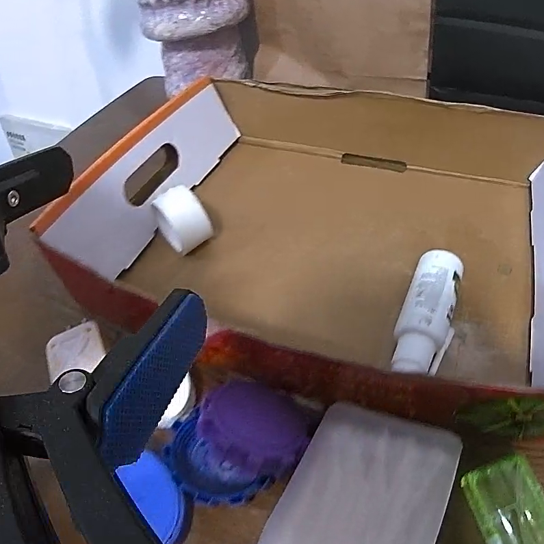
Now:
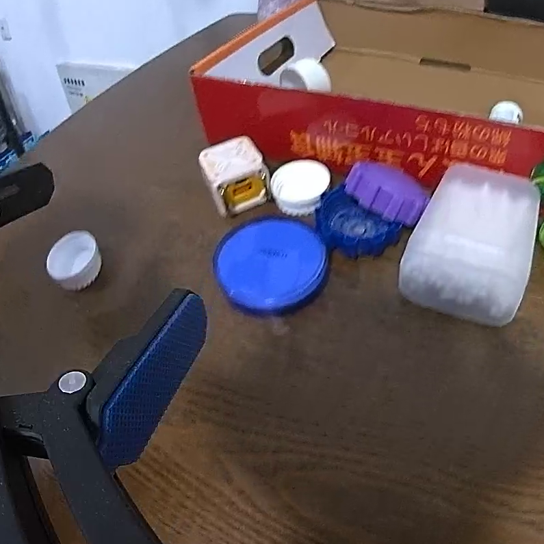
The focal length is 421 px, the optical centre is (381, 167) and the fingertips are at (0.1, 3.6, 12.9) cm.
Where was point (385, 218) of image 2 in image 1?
[249, 468]
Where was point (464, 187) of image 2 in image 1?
[353, 435]
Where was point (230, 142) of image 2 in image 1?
[77, 328]
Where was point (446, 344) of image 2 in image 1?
out of view
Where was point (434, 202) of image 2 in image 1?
[307, 460]
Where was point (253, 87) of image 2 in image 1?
[89, 270]
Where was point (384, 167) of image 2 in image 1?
[252, 391]
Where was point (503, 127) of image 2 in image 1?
[402, 381]
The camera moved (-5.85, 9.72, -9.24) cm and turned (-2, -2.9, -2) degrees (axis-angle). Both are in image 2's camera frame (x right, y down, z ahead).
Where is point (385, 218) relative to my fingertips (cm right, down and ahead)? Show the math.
Same point in image 1: (249, 468)
Lens distortion: too large to triangulate
Estimated depth ≈ 24.5 cm
Right of the camera = (x - centre x) × depth / focal length = (385 - 381) × 24.5 / 421 = 0.2 cm
Down from the camera = (y - centre y) × depth / focal length = (218 - 167) × 24.5 / 421 = 3.0 cm
Offset = (right, down, depth) - fingertips = (0.2, 3.0, 24.5) - (0.1, 3.6, 12.9) = (0.1, -0.6, 11.6) cm
Would the fingertips close on that exact spot? no
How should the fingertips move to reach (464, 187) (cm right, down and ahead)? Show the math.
Same point in image 1: (353, 435)
Lens distortion: too large to triangulate
Estimated depth ≈ 23.7 cm
Right of the camera = (x - centre x) × depth / focal length = (464 - 381) × 23.7 / 421 = 4.7 cm
Down from the camera = (y - centre y) × depth / focal length = (187 - 167) × 23.7 / 421 = 1.1 cm
Offset = (right, down, depth) - fingertips = (4.7, 1.1, 23.7) - (0.1, 3.6, 12.9) = (4.6, -2.5, 10.8) cm
Would the fingertips close on that exact spot? no
